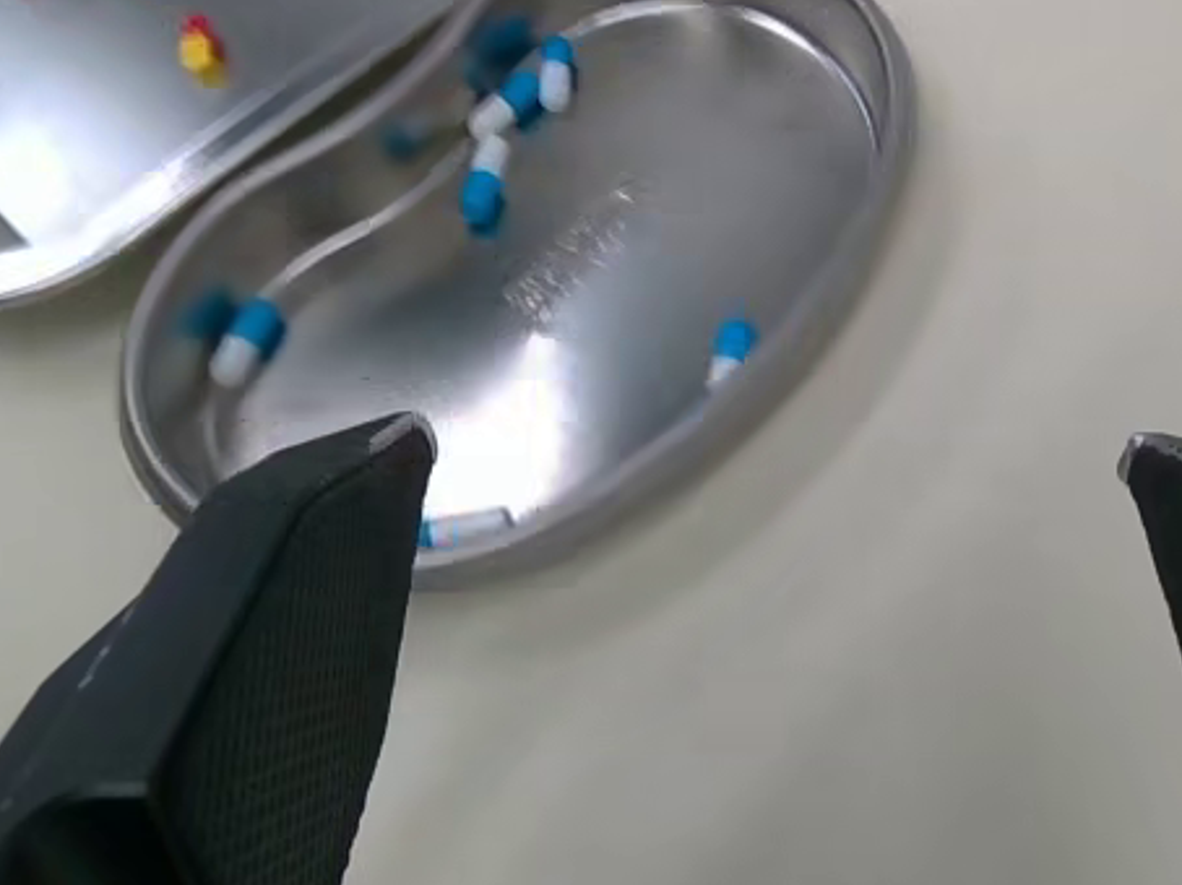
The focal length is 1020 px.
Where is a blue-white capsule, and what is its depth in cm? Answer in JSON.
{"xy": [253, 334], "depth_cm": 21.1}
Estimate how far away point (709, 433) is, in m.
0.17
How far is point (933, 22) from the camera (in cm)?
24.5
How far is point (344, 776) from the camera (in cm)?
7.6
